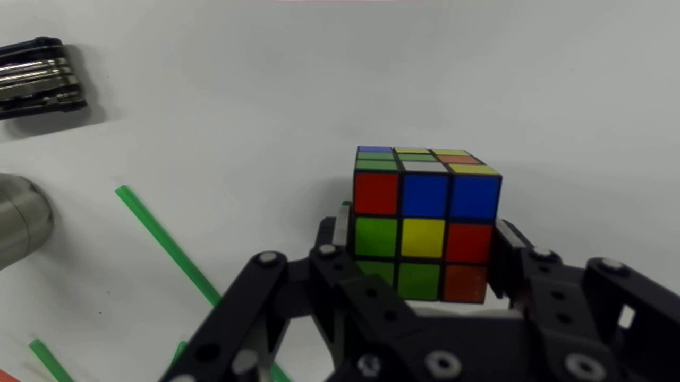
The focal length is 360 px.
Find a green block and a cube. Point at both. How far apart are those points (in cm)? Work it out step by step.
Green block: at (376, 229), depth ≈ 14.9 cm
Cube: at (426, 190), depth ≈ 14.3 cm
Gap across the image ≈ 2.5 cm
Depth gap = 14.9 − 14.3 = 0.6 cm
Straight-line distance = √(gap across the image² + depth gap²) = √(2.5² + 0.6²) = 2.6 cm
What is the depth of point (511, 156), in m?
0.221
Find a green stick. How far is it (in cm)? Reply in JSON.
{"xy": [45, 357], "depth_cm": 35.5}
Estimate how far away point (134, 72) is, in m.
0.238
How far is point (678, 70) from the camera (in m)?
0.191
